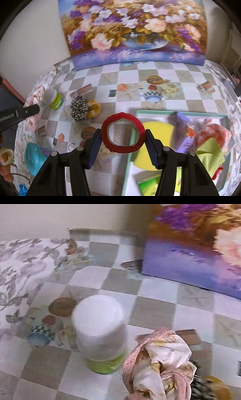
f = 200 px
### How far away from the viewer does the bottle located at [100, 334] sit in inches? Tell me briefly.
It's about 7.1 in away.

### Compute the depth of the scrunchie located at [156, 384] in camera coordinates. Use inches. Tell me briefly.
Its depth is about 4.0 in.

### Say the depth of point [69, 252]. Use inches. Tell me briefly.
Its depth is about 17.4 in.

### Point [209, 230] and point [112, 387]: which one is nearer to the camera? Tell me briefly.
It's point [112, 387].

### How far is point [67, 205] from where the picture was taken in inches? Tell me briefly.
Somewhere near 17.2 in.

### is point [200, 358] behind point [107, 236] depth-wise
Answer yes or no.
No.

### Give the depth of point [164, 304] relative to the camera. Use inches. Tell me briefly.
Point [164, 304] sits about 13.1 in away.

